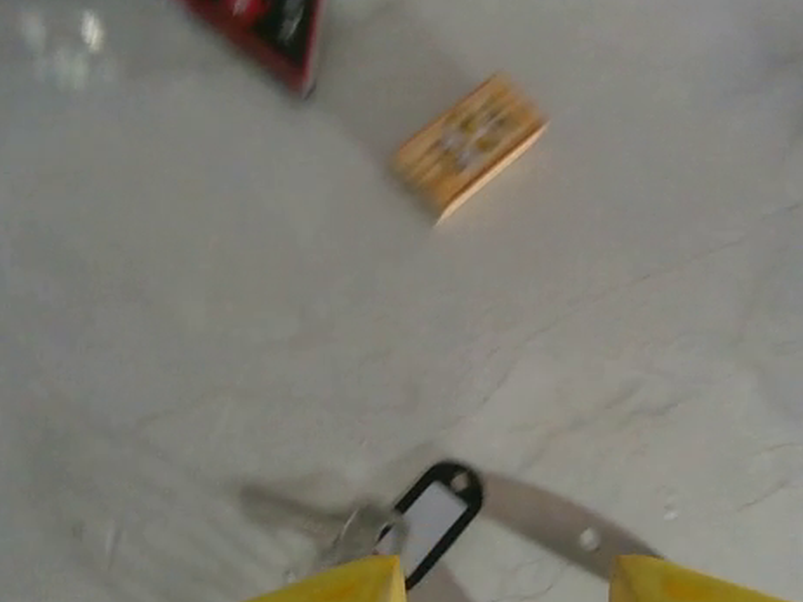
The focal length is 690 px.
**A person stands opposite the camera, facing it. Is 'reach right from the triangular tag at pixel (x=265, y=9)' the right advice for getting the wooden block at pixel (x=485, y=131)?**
no

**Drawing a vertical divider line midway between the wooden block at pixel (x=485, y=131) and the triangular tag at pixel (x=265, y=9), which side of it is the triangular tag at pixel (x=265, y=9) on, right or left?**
left

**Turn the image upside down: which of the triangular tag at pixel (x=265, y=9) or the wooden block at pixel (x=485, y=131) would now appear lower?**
the triangular tag

